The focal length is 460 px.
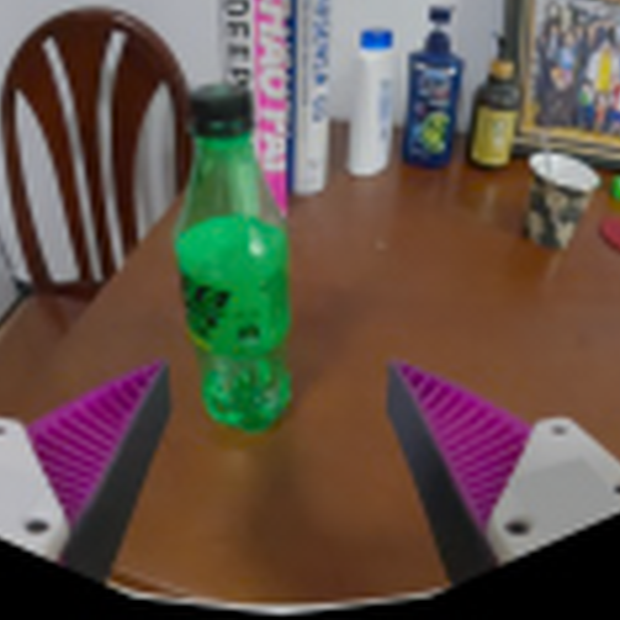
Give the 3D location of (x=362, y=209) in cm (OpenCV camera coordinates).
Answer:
(6.9, -12.8, 58.5)

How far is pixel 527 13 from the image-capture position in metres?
0.57

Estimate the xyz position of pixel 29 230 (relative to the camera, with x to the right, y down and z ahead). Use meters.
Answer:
(-0.601, -0.140, 0.856)

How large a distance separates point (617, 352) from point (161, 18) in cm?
91.0

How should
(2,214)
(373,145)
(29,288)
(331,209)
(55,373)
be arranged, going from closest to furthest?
(55,373), (331,209), (373,145), (2,214), (29,288)

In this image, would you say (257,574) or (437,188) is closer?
(257,574)

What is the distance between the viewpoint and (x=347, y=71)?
748 millimetres

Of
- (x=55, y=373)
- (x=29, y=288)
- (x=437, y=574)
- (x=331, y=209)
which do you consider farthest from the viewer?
(x=29, y=288)

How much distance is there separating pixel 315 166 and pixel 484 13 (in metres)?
0.43

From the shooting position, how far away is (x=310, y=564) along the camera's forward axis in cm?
27.2

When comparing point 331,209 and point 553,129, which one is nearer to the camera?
point 331,209

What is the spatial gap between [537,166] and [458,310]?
227mm

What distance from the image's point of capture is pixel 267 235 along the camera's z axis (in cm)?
23.9

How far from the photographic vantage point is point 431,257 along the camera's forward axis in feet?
1.69

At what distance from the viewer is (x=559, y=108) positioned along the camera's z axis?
0.66 meters

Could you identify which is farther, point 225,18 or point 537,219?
point 537,219

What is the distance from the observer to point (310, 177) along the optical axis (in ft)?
1.95

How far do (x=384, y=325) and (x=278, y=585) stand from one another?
0.26 metres

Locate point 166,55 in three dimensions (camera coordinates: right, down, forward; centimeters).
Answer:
(-23.5, -40.6, 64.8)

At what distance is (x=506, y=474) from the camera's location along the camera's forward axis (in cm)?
9.6

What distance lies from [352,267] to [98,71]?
584 mm

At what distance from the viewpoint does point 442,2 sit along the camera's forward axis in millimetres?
634

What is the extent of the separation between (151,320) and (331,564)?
0.28 meters
